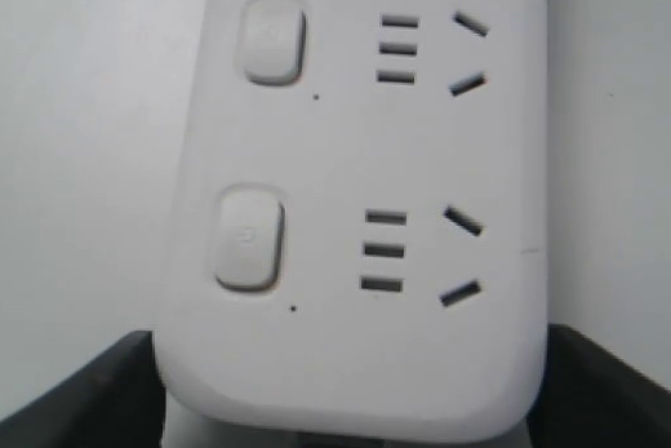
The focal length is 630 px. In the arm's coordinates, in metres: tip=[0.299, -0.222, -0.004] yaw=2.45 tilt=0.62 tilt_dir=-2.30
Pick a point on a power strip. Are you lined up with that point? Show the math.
Power strip: pixel (354, 285)
Going straight down, the gripper lands at: (350, 400)
Gap right in the image ≈ 0.000 m
Gap up in the image ≈ 0.019 m
Image right, in the arm's axes = (cos(yaw), sin(yaw)) = (cos(2.45), sin(2.45)) = (-0.770, 0.638)
Image up, in the arm's axes = (-sin(yaw), cos(yaw)) = (-0.638, -0.770)
Move = gap right × image right + gap up × image up = 0.000 × (-0.770, 0.638) + 0.019 × (-0.638, -0.770) = (-0.012, -0.015) m
Target = tip + move = (0.299, -0.222) + (-0.012, -0.015) = (0.287, -0.237) m
Length of the move = √((-0.012)² + (-0.015)²) = 0.019 m
Lined up (within 0.02 m)? 0.019 < 0.02, so yes
